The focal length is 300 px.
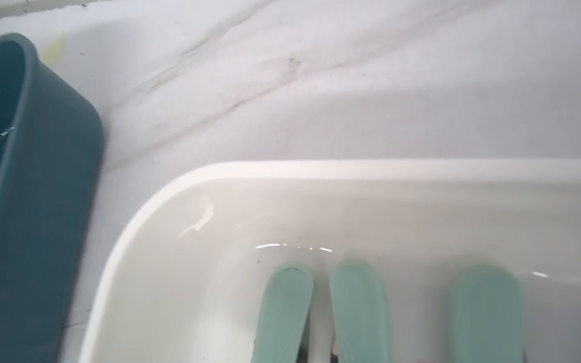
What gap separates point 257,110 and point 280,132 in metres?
0.02

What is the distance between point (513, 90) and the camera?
0.15m

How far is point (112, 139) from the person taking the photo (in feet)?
0.70

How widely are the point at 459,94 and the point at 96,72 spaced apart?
0.27 metres

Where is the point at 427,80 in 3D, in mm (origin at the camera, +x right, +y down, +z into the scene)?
(65, -45, 165)

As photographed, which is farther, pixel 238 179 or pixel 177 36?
pixel 177 36

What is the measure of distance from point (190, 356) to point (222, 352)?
1.7cm

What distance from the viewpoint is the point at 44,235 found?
0.15 meters

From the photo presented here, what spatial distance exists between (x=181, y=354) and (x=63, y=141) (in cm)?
14.0

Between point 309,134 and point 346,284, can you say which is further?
point 309,134

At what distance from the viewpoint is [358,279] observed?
131 millimetres

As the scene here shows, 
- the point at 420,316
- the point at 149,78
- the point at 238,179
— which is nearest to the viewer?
the point at 238,179

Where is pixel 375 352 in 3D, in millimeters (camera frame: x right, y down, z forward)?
(33, 63, 119)

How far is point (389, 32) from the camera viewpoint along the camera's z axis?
0.591 feet

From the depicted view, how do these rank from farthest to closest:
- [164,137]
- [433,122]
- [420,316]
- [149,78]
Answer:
[149,78], [164,137], [433,122], [420,316]

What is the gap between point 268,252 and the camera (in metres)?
0.15

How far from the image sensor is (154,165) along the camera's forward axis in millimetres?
195

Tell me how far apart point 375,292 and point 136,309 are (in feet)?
0.32

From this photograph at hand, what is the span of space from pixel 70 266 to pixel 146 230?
4.52 inches

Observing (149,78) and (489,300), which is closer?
(489,300)

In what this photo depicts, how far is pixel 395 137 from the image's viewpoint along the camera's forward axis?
15.9 cm

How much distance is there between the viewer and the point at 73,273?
0.578 feet

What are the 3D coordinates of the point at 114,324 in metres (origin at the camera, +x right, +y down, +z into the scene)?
(-0.066, 0.049, 0.100)
